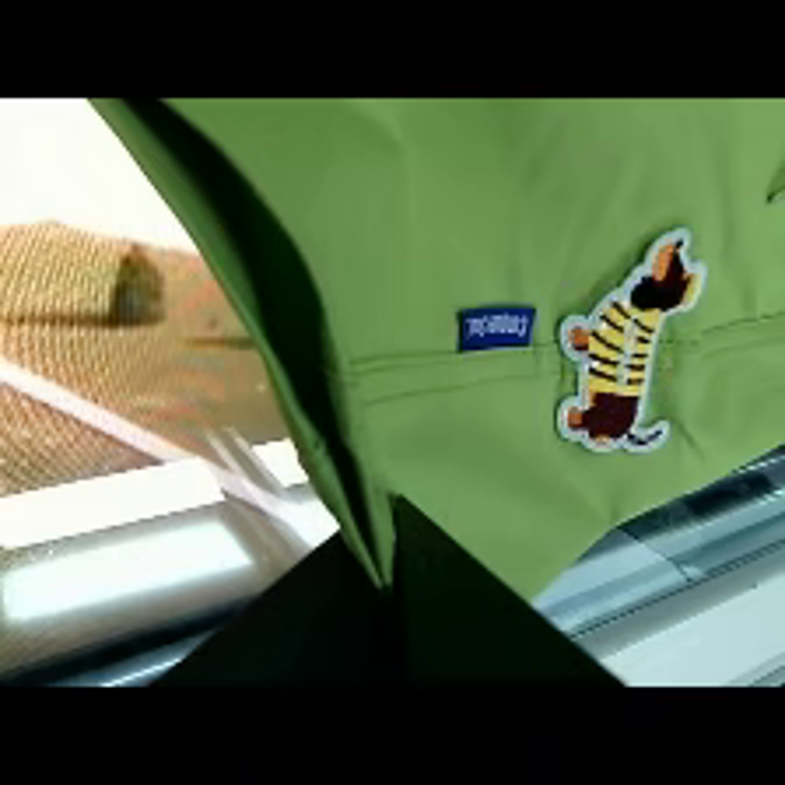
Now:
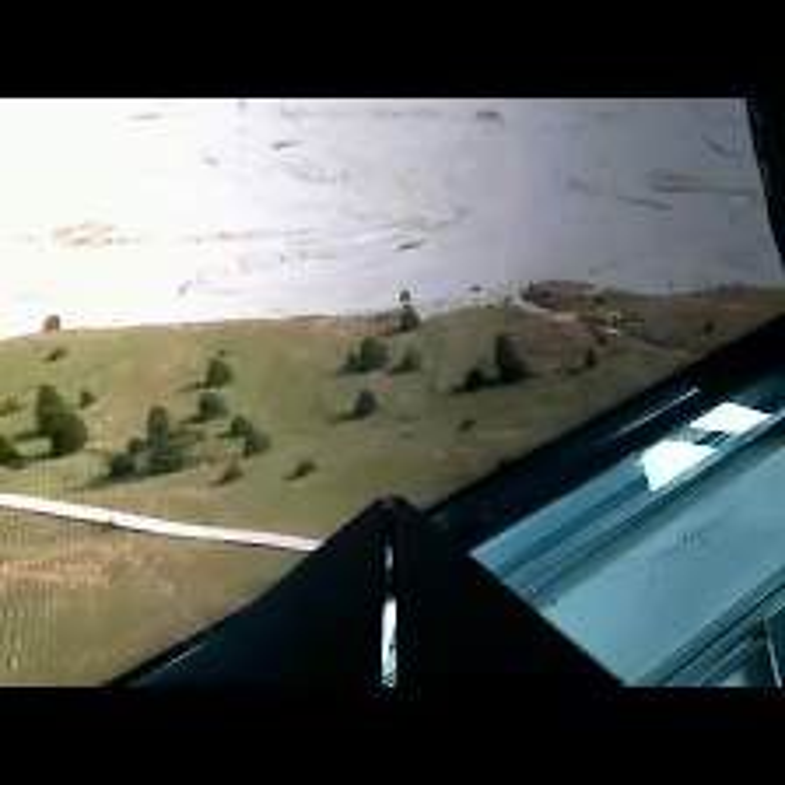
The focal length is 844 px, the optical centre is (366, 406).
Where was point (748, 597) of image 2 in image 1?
out of view
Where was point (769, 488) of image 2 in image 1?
out of view
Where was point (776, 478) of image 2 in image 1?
out of view
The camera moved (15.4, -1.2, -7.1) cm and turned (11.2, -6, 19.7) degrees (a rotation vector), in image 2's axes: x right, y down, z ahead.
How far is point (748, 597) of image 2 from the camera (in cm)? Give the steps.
Match in image 1: out of view, so can't triangulate
Depth by eye ≈ 49.5 cm
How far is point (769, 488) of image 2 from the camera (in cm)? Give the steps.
Match in image 1: out of view, so can't triangulate
Depth by eye ≈ 50.0 cm
